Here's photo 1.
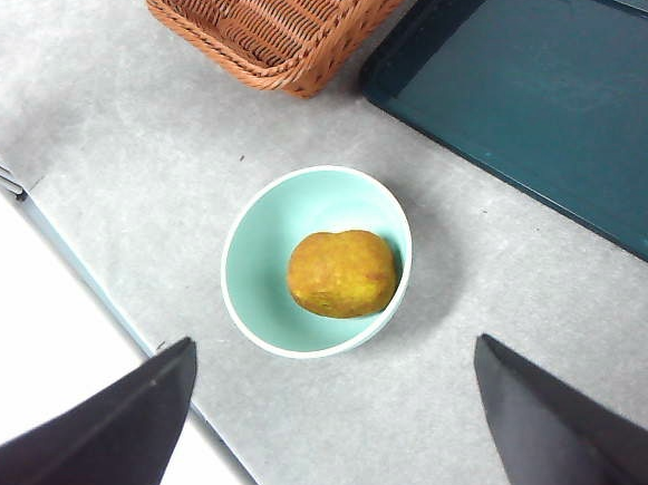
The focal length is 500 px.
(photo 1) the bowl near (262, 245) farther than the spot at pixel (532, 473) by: 25.0 cm.
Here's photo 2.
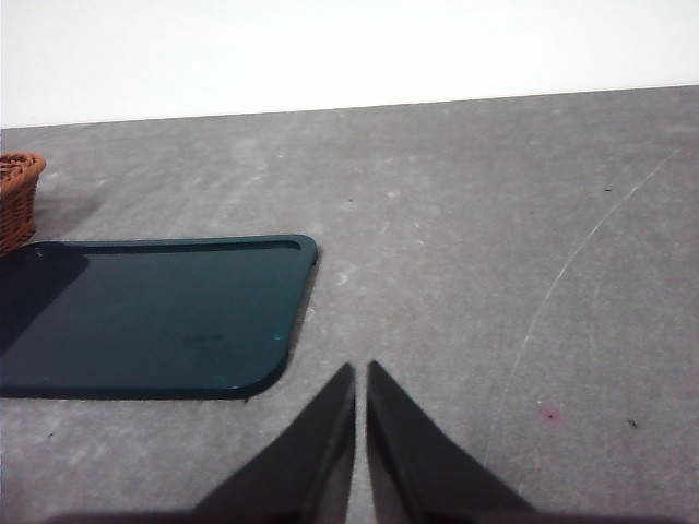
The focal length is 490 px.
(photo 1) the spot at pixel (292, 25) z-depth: 43.4 cm.
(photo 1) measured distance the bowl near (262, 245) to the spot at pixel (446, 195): 13.1 cm.
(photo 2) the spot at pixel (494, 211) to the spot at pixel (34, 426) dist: 35.3 cm.
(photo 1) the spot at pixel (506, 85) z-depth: 35.5 cm.
